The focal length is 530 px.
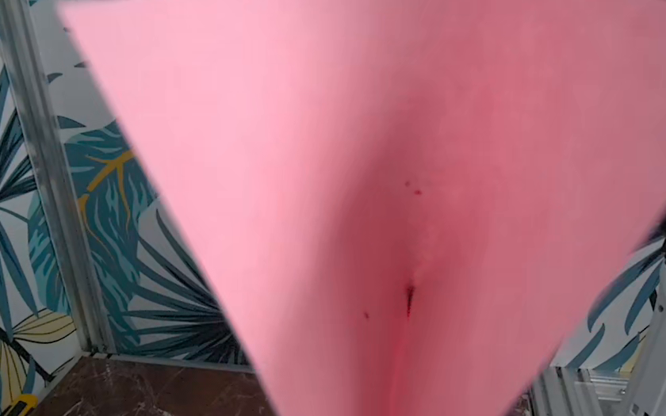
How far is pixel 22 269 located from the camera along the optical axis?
813mm

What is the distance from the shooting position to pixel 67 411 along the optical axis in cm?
78.4

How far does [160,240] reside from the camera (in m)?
0.867

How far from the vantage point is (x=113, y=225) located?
0.873 meters

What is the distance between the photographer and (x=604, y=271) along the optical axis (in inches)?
2.21

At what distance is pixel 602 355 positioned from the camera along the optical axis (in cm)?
79.3

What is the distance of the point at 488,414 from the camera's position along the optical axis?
0.222 feet

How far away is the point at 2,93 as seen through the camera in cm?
77.0

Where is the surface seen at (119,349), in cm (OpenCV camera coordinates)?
(-37.8, 23.8, 96.9)

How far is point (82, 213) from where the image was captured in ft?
2.872

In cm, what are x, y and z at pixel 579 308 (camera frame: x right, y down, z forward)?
(2.8, 1.1, 5.8)
